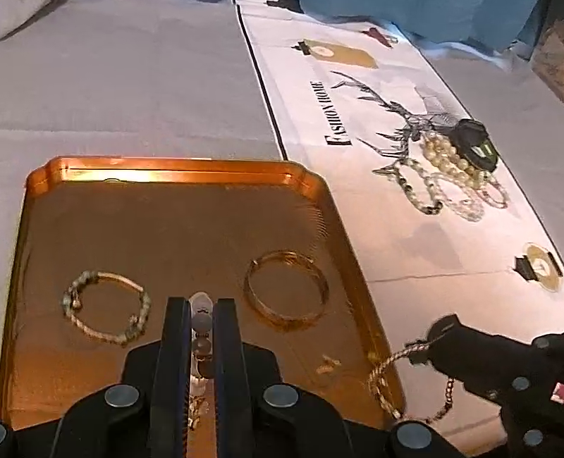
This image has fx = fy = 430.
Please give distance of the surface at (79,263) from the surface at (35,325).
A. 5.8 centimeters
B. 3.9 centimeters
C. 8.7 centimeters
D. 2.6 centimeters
A
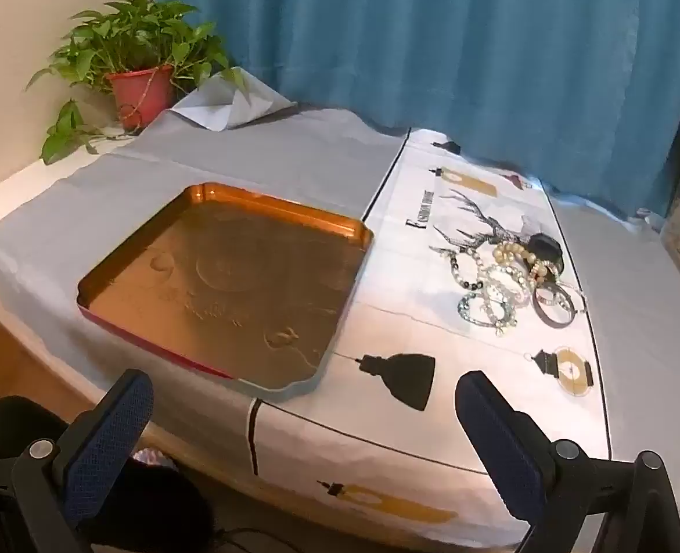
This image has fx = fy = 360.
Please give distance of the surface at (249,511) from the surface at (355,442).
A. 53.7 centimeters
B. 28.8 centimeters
A
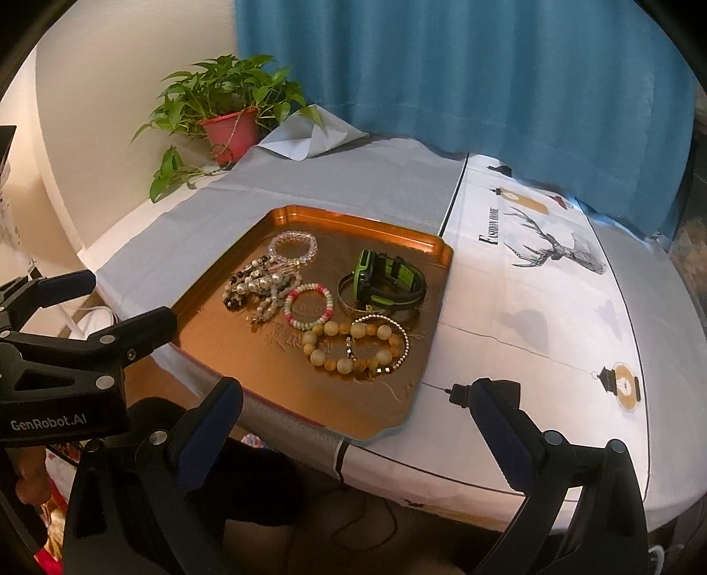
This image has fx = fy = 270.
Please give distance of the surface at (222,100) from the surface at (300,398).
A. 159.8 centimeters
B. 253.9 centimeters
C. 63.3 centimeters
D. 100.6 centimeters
C
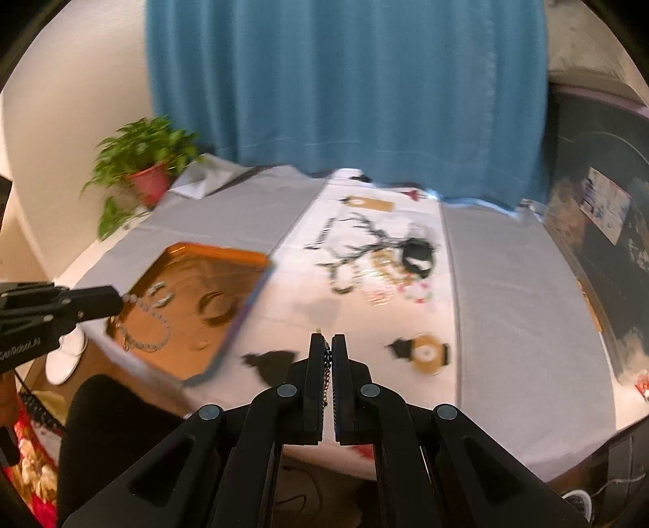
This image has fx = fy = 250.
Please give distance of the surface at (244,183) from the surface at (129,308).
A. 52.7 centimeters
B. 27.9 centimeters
A
